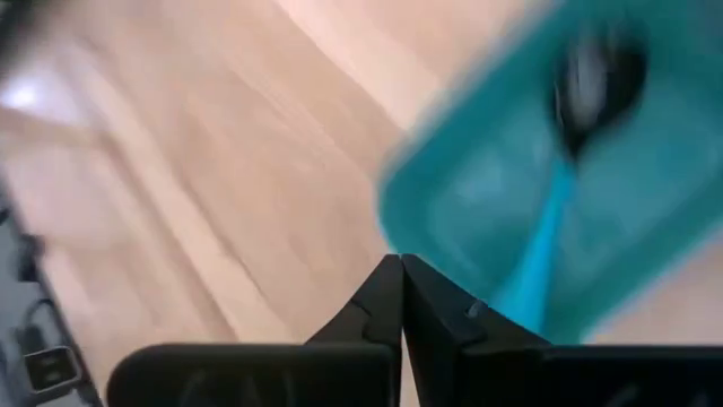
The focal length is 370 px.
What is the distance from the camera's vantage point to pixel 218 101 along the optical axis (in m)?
0.369

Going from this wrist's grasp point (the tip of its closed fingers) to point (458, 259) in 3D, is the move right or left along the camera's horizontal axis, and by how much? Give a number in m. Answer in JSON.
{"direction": "right", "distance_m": 0.059}

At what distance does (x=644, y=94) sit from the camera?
237mm

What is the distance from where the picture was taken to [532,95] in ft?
0.821

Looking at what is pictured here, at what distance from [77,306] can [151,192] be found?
0.539ft

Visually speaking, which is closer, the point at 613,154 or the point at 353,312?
the point at 353,312

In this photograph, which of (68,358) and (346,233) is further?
(68,358)

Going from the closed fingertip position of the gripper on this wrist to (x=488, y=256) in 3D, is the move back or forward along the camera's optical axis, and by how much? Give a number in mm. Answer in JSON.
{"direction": "forward", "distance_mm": 153}

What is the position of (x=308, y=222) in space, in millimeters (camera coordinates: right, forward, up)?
(-47, 319, -14)

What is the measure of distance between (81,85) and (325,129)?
1.142ft

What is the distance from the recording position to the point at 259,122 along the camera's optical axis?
0.348 meters

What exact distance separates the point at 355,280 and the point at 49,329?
0.376 meters

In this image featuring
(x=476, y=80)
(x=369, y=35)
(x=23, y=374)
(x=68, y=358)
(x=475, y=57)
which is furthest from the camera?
(x=68, y=358)

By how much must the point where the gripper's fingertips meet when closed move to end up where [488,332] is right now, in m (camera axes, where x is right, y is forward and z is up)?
(0.011, -0.048, -0.003)

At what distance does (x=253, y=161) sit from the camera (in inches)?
13.62

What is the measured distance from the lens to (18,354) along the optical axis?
0.368 m

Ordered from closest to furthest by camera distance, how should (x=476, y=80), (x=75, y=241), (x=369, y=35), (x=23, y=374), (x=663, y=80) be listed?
(x=476, y=80), (x=663, y=80), (x=369, y=35), (x=23, y=374), (x=75, y=241)

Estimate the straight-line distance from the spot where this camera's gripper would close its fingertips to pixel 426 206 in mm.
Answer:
161

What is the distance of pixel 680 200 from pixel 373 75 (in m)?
0.233

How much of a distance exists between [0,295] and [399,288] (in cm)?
59.8

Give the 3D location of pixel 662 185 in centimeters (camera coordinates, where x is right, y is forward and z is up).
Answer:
(18.8, 22.8, 1.2)

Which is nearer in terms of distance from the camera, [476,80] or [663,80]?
[476,80]

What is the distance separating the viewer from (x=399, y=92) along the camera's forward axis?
303 mm

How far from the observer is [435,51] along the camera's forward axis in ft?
0.969

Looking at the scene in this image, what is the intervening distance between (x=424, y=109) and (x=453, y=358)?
257 millimetres

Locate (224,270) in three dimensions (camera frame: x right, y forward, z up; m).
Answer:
(-0.131, 0.345, -0.061)

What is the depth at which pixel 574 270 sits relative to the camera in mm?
241
